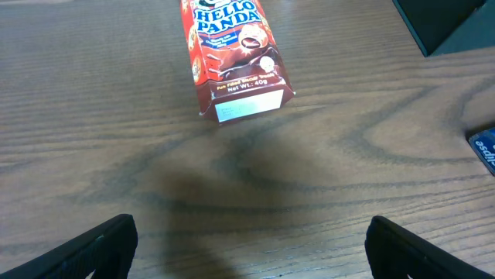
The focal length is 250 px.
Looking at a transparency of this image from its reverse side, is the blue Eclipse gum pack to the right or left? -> left
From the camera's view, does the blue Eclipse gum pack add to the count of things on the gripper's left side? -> no
